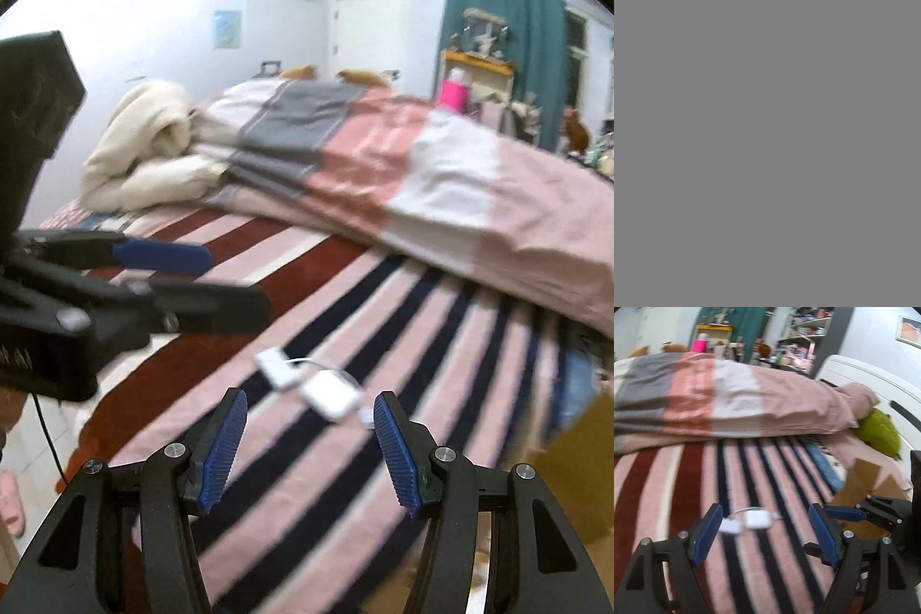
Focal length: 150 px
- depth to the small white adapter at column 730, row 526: 25.3 cm.
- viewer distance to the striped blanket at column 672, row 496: 26.3 cm.
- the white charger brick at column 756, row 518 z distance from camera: 27.9 cm.
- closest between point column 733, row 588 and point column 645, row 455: Point column 733, row 588.
